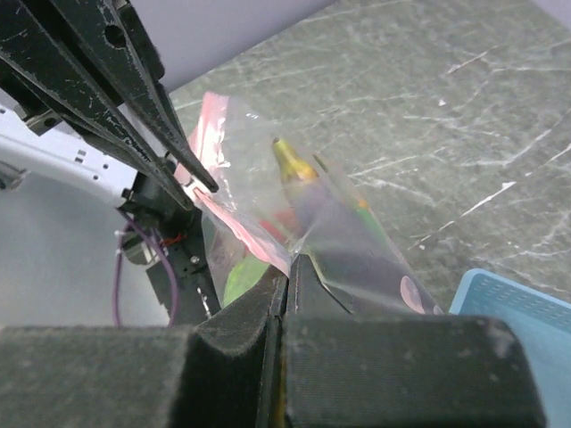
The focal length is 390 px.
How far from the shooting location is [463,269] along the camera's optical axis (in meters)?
0.531

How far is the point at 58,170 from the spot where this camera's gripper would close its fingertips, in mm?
424

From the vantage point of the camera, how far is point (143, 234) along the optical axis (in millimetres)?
632

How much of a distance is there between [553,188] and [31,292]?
2.755ft

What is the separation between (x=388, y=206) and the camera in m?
0.590

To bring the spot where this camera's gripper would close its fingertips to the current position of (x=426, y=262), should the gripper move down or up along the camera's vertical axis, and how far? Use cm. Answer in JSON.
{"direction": "down", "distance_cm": 5.2}

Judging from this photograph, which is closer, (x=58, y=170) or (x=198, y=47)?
(x=58, y=170)

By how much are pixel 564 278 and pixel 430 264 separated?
0.176 meters

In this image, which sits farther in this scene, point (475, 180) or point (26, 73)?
point (475, 180)

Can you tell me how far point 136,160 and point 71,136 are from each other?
0.344 meters

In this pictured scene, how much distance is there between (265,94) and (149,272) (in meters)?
0.375

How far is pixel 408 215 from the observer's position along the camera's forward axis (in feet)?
1.895

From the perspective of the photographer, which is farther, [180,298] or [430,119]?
[430,119]

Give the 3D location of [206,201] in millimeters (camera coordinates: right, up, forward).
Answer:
(-38, 6, 192)

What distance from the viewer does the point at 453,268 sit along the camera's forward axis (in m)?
0.535

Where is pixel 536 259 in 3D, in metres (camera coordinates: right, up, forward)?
(0.350, -0.063, 0.516)

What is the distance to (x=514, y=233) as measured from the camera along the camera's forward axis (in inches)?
21.05

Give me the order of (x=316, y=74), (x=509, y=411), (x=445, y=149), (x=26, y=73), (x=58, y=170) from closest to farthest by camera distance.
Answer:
(x=509, y=411)
(x=26, y=73)
(x=58, y=170)
(x=445, y=149)
(x=316, y=74)

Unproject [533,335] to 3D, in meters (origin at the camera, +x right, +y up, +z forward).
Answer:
(0.320, -0.158, 0.478)

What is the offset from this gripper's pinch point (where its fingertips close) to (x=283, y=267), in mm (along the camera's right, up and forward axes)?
(-4, 1, -25)

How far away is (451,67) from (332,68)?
0.213 meters

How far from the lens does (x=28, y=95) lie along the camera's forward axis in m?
0.196

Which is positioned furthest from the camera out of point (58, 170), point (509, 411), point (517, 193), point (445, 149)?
point (445, 149)

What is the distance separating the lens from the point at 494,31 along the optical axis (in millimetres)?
672

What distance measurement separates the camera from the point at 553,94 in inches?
23.72

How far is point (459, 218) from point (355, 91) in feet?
0.949

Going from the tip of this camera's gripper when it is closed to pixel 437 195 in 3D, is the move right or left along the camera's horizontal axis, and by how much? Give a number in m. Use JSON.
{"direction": "right", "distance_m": 0.230}
